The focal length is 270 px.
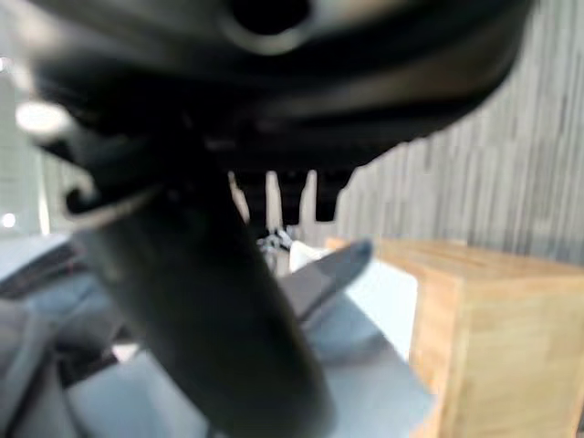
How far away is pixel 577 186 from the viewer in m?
0.55

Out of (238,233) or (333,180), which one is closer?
(238,233)

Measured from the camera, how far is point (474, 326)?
0.39 metres

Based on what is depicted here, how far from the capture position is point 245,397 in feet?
0.27

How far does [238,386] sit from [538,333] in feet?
1.78

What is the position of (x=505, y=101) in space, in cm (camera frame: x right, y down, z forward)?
(54.2, -31.9, 69.3)

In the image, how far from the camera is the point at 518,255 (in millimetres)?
670

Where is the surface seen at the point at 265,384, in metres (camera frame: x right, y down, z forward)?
(-0.008, 0.047, 0.082)

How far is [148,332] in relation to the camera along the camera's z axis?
0.07 metres

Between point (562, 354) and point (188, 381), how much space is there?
0.62 meters

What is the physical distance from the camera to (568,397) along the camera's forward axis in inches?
18.39

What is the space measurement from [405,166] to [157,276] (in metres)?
1.15

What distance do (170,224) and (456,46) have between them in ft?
0.21

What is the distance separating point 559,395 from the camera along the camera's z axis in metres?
0.46

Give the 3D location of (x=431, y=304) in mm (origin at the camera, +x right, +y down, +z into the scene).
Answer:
(213, 116, 421)

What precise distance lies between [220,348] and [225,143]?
5.2 cm

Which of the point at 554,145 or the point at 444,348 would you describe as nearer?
the point at 444,348

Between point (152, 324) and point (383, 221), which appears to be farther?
point (383, 221)

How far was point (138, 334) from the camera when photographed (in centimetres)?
7.0

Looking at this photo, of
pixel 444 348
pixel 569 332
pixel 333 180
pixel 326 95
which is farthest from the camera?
pixel 569 332

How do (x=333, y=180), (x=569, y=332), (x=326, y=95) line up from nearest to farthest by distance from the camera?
(x=326, y=95)
(x=333, y=180)
(x=569, y=332)

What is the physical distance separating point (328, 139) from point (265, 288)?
0.04 metres

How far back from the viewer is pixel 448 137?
2.860 ft
